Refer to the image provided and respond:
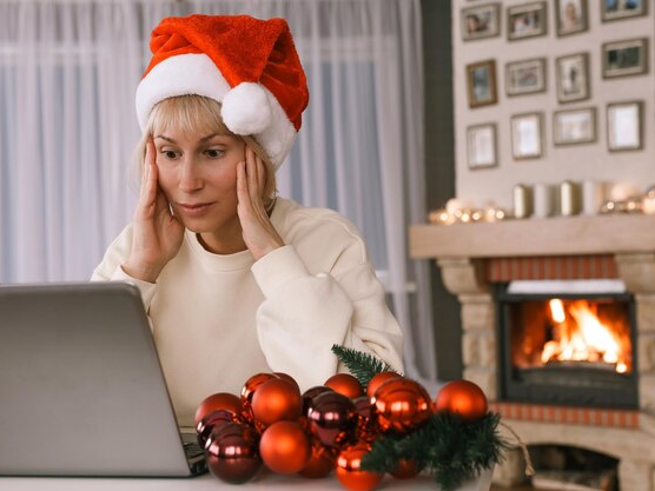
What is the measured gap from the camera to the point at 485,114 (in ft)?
14.9

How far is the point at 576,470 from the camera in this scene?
442cm

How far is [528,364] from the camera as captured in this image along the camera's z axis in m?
4.39

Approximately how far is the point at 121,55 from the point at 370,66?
126cm

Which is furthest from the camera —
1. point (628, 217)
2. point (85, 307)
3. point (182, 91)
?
point (628, 217)

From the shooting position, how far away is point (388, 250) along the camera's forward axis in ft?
16.7

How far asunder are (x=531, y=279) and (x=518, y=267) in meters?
0.07

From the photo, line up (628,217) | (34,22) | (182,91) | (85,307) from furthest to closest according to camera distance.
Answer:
1. (34,22)
2. (628,217)
3. (182,91)
4. (85,307)

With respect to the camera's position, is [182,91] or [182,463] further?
[182,91]

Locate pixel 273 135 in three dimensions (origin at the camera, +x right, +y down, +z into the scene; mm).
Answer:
(-85, -175, 1586)

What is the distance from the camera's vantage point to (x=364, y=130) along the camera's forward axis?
16.7 ft

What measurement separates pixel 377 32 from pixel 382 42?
6 centimetres

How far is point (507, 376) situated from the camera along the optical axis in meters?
4.37

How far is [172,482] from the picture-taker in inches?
33.6

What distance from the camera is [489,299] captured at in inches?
173

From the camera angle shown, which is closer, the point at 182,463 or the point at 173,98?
the point at 182,463

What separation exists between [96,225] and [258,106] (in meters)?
3.68

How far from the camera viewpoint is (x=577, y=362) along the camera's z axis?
165 inches

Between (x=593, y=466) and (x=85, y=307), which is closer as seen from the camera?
(x=85, y=307)

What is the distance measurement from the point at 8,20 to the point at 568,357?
124 inches

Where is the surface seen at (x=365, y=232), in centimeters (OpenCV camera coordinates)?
(20, -7, 508)

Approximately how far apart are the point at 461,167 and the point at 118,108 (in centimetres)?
174

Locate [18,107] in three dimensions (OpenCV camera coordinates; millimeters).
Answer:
(-1542, -687, 4958)
